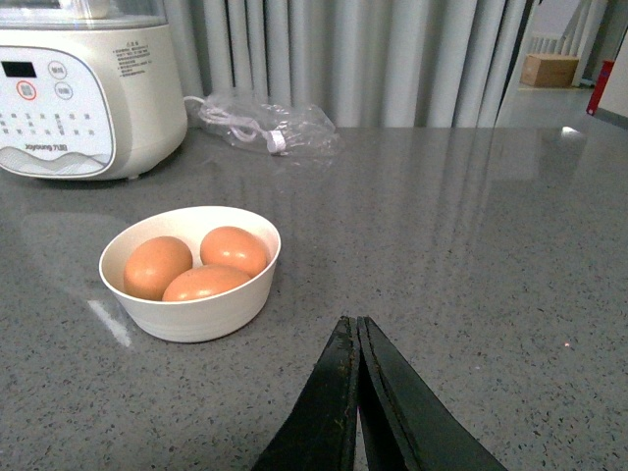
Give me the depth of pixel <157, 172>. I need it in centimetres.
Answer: 50 cm
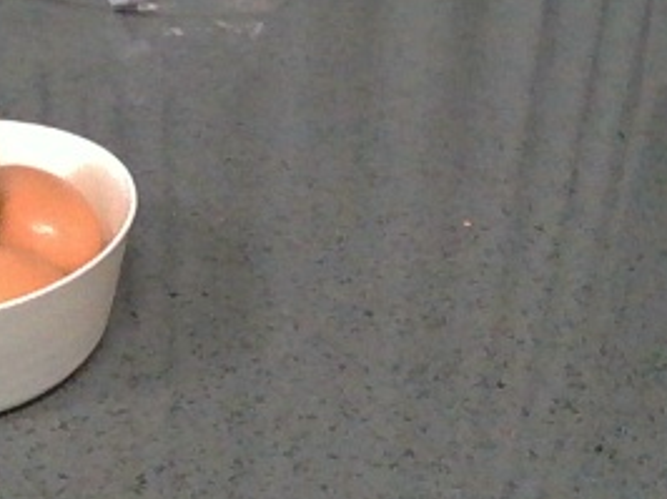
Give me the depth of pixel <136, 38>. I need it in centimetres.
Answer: 54 cm
